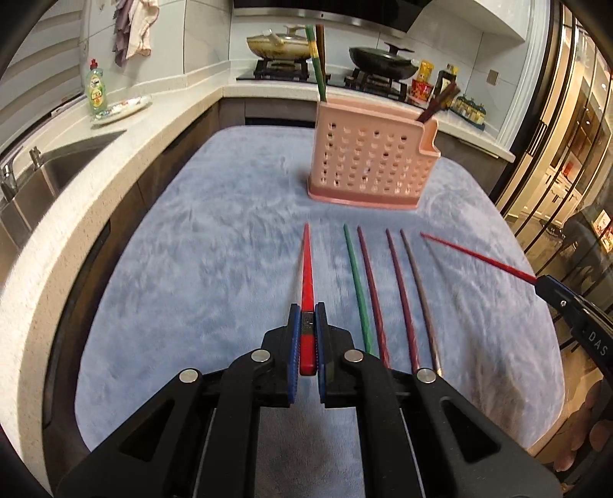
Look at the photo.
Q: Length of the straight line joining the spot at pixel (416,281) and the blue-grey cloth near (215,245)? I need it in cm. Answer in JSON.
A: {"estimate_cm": 24.9}
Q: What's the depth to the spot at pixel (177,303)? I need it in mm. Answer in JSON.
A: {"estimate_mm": 215}
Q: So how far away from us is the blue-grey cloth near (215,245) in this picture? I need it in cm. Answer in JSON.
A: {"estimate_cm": 27.0}
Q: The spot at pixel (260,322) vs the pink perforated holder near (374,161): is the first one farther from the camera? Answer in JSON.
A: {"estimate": false}
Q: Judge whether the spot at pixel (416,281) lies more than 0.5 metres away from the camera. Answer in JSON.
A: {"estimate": false}
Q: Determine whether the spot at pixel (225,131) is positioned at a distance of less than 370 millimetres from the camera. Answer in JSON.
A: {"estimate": false}
